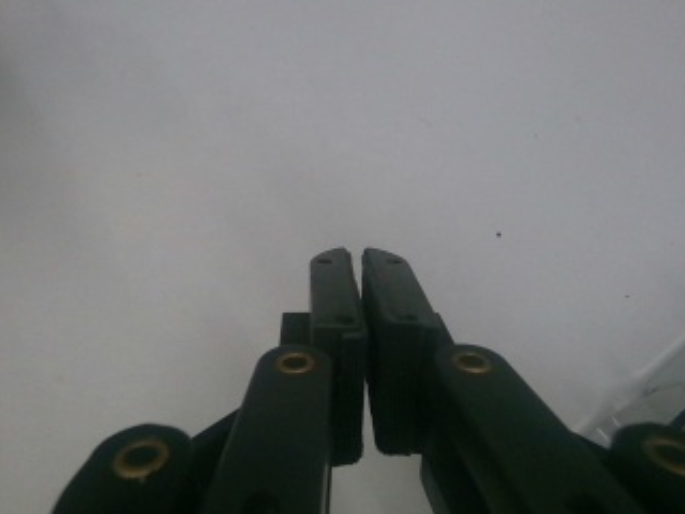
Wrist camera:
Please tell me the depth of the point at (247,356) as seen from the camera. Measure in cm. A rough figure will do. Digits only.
15

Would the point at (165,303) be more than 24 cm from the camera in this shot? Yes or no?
no

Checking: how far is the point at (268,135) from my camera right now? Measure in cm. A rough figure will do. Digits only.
20

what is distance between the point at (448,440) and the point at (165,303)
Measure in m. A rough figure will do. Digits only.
0.12

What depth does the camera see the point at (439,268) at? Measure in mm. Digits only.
175

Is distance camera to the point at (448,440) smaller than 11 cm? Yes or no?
yes

